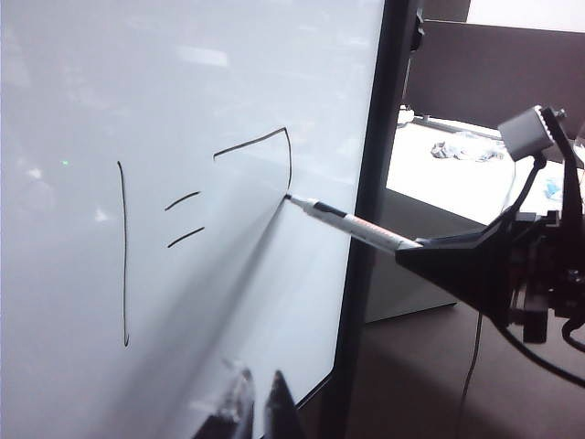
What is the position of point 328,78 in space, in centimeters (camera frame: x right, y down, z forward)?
(2.4, -12.0, 35.2)

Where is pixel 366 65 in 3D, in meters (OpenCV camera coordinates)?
(0.063, -0.146, 0.391)

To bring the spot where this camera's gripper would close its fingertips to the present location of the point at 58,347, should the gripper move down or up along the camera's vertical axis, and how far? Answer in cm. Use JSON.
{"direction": "down", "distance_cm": 3.5}

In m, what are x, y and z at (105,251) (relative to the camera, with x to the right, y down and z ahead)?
(-0.114, 0.018, 0.244)

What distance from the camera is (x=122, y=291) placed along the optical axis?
0.262 metres

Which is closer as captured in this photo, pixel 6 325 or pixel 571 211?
pixel 6 325

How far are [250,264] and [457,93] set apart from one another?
127.2cm

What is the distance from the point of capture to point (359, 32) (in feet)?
1.197

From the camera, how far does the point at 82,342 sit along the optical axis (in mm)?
253

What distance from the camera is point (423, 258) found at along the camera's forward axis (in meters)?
0.295

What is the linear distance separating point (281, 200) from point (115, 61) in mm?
177

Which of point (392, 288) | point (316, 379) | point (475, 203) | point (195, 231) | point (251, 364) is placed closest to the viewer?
point (195, 231)

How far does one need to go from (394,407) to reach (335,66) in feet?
4.087

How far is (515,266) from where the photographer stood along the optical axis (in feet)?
0.808

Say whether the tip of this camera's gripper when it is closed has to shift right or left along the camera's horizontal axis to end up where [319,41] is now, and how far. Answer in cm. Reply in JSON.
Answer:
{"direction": "right", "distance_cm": 2.4}

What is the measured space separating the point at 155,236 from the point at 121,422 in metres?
0.144

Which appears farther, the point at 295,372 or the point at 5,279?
the point at 295,372

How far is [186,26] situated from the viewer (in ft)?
0.774

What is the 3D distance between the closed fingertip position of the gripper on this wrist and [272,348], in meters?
0.349

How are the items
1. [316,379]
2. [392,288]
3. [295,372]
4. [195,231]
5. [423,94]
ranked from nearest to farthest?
[195,231], [295,372], [316,379], [423,94], [392,288]

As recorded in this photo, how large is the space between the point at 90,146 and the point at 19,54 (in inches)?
2.04

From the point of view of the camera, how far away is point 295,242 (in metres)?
0.396

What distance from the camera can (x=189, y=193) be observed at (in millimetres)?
277

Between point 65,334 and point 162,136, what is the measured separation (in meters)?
0.128

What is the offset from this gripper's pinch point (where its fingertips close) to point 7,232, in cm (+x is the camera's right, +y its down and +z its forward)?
(-13.2, -3.2, 10.6)

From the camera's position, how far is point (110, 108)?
21.8cm

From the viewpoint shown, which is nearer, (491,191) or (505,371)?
(491,191)
